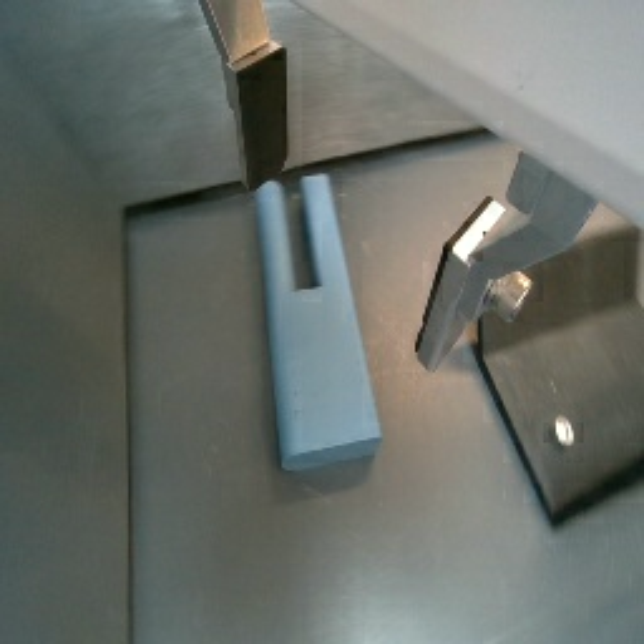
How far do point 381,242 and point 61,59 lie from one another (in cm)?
23.1

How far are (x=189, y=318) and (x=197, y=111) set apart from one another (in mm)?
113

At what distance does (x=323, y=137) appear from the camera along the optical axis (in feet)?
0.979

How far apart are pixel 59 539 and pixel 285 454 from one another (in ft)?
0.330

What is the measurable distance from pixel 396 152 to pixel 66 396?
26.6 cm

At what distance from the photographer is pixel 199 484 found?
0.677ft

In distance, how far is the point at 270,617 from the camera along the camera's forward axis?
0.182 meters

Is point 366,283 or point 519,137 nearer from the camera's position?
point 519,137

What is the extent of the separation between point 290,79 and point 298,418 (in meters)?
0.191

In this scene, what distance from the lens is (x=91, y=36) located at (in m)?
0.257

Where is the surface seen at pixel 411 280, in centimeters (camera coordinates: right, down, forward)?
(6.6, -2.3, 26.8)

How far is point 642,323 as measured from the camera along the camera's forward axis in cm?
25.1

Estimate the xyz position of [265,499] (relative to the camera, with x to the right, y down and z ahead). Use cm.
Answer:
(-2.6, 6.8, 20.5)

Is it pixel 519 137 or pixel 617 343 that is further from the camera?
pixel 617 343

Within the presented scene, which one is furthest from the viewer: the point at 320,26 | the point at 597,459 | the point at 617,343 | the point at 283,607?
the point at 320,26

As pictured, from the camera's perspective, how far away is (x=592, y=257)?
0.242 m

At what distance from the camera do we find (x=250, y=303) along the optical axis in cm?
25.6

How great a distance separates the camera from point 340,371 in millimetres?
215

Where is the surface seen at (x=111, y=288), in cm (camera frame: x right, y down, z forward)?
(-12.4, -1.7, 24.0)

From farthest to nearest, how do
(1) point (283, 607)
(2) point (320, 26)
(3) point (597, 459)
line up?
1. (2) point (320, 26)
2. (3) point (597, 459)
3. (1) point (283, 607)

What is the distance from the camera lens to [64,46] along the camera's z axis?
0.255 metres

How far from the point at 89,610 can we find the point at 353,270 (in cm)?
20.0

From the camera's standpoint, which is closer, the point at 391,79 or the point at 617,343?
the point at 617,343
